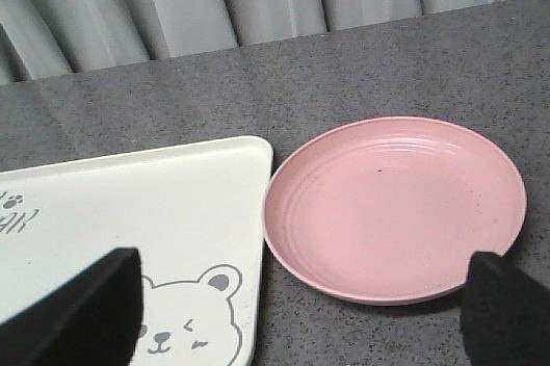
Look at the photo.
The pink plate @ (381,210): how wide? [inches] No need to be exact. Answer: 8 in
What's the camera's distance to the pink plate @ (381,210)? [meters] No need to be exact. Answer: 0.42 m
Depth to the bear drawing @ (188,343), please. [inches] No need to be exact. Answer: 14 in
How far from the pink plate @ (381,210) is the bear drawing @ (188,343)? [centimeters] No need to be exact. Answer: 18 cm
